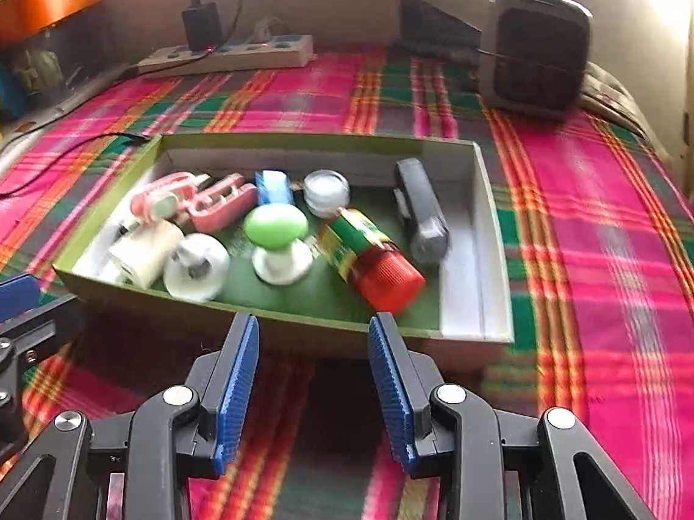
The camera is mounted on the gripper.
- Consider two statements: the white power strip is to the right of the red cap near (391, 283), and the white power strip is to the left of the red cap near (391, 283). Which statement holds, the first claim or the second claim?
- the second claim
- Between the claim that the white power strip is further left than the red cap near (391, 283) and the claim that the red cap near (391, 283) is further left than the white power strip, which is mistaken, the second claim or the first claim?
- the second claim
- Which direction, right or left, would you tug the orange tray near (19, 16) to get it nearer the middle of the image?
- right
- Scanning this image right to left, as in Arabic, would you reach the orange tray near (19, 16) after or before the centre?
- after
